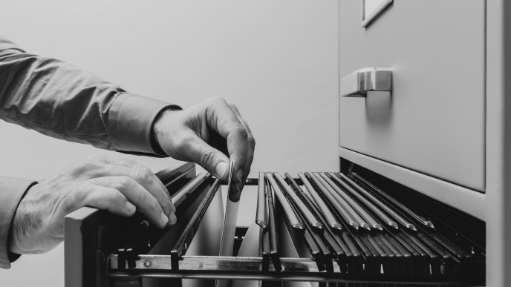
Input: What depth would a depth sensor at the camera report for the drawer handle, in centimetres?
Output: Roughly 42.3 cm
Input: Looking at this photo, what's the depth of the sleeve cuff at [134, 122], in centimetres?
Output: Roughly 58.2 cm
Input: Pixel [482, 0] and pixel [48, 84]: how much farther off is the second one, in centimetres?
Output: Roughly 34.8 cm
